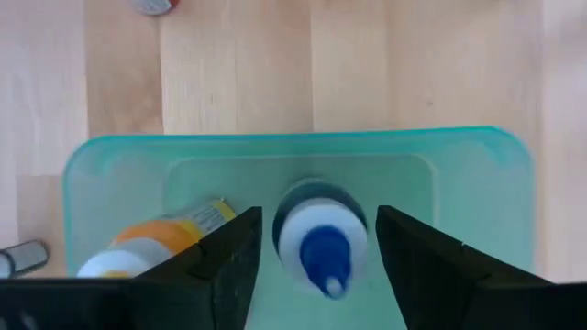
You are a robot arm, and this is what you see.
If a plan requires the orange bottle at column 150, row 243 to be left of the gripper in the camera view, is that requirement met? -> yes
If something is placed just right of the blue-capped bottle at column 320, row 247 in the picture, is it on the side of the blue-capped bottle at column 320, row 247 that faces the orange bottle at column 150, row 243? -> no
